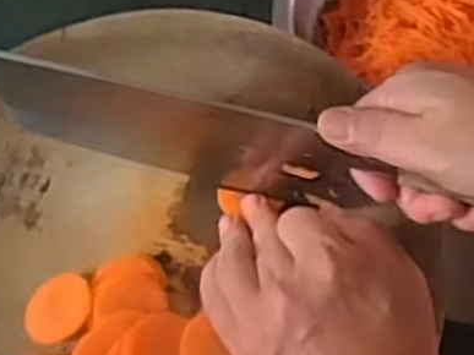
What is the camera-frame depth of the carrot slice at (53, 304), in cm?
45.1
